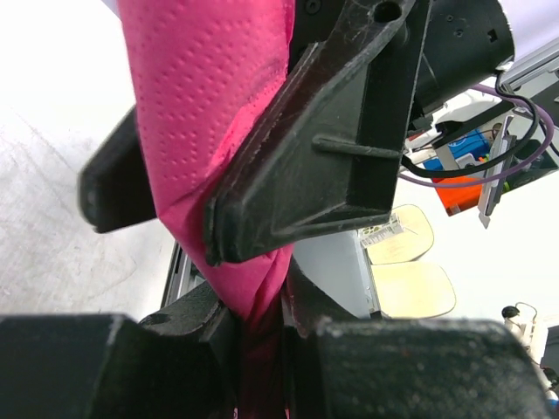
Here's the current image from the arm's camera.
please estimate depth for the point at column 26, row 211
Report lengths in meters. 0.275 meters
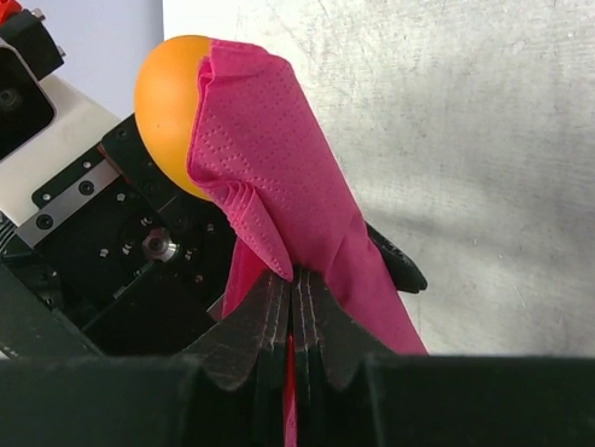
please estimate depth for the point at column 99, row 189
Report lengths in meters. 0.187 meters
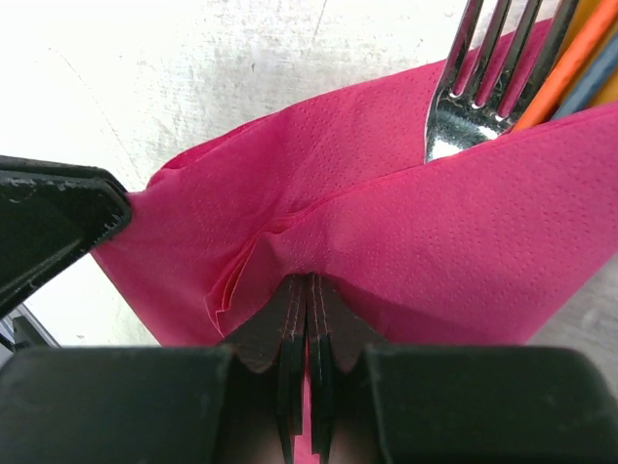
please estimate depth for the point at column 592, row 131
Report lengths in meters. 0.083 meters
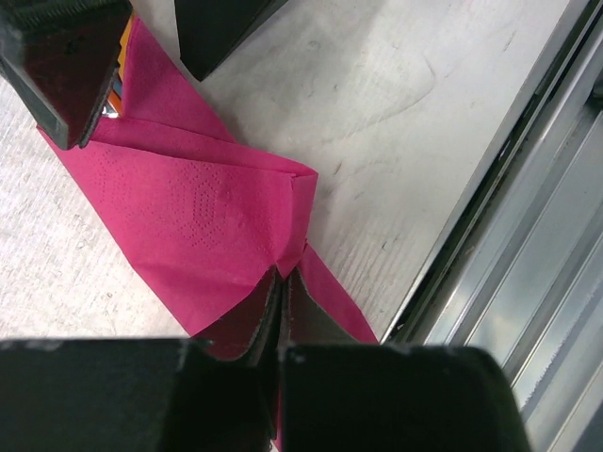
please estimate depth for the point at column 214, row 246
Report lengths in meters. 0.152 meters
